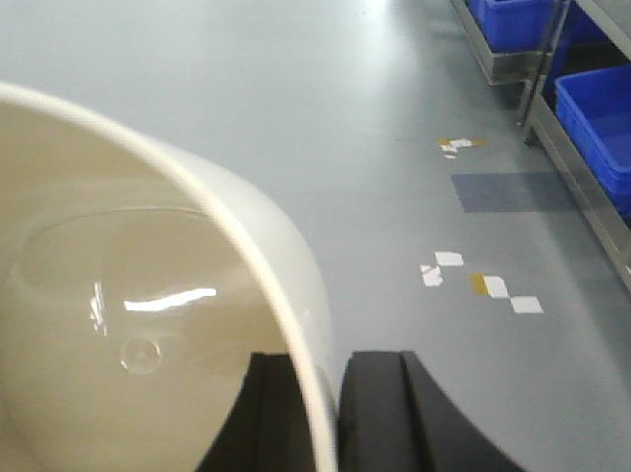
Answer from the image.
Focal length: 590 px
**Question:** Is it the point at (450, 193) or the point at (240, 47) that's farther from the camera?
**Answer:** The point at (240, 47).

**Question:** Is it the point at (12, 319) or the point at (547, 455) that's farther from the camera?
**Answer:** The point at (547, 455).

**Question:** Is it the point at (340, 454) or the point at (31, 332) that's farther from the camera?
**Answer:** The point at (31, 332).

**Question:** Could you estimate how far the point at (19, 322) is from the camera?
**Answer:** 0.185 metres.

